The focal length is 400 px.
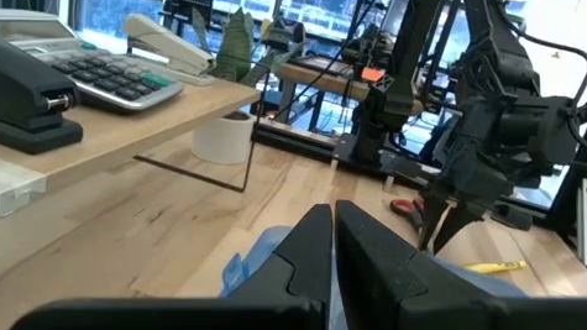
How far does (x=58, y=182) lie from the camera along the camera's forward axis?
206mm

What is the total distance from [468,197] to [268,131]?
448mm

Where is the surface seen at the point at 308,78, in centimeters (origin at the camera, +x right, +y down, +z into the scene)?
(7.8, -45.8, 210.3)

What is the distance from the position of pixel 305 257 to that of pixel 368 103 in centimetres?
68.8

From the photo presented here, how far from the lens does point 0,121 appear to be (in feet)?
0.699

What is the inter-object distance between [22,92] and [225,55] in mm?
389

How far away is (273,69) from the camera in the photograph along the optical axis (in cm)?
63.2

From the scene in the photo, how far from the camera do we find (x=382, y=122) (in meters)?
0.735

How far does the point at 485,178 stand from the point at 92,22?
5019 mm

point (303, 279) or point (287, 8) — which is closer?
point (303, 279)

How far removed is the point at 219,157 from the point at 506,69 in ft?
1.390

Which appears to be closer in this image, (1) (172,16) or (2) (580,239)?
(2) (580,239)

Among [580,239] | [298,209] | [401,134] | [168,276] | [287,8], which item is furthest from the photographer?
[287,8]

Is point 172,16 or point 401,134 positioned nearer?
point 401,134

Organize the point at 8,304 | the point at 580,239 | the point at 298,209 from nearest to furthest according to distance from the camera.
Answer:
the point at 8,304 < the point at 298,209 < the point at 580,239

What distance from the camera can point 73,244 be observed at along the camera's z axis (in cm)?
38.3

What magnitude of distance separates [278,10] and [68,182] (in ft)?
13.959

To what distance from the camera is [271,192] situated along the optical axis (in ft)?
1.949

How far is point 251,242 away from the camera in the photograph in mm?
458

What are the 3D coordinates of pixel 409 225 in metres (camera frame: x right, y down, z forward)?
(0.175, 0.091, 0.605)

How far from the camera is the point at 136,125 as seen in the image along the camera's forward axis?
29.1cm

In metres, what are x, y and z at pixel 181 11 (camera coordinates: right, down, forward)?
(-1.228, -1.674, 4.301)

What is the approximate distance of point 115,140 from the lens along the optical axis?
10.13 inches
